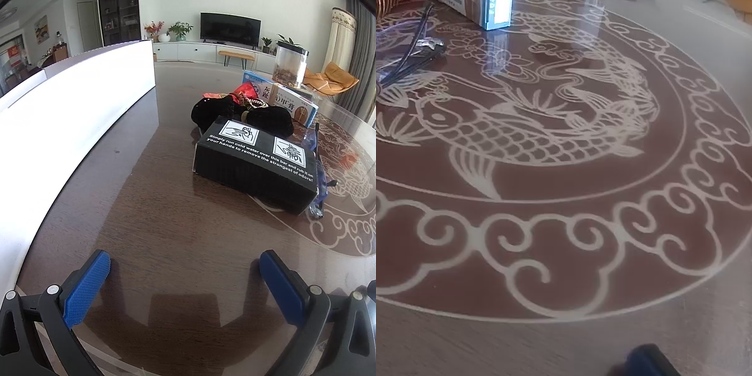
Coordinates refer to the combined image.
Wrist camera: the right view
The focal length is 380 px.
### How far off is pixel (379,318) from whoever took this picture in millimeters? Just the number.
108

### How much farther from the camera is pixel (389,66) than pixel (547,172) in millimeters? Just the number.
41

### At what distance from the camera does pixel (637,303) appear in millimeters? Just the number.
134

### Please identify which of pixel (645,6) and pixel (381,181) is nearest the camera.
pixel (381,181)

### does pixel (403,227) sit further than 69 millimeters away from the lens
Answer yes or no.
Yes

